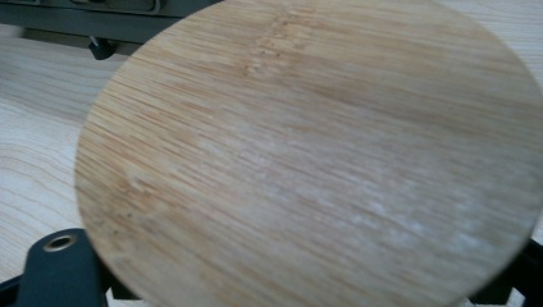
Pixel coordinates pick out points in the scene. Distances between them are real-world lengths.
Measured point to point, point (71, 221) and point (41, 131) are 3.3 inches apart.
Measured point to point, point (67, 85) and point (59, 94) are 0.4 inches apart.
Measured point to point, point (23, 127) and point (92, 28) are 3.3 inches apart.
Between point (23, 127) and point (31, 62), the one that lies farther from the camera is point (31, 62).
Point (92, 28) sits 8.0 inches from the camera.
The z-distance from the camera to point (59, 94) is 8.1 inches.
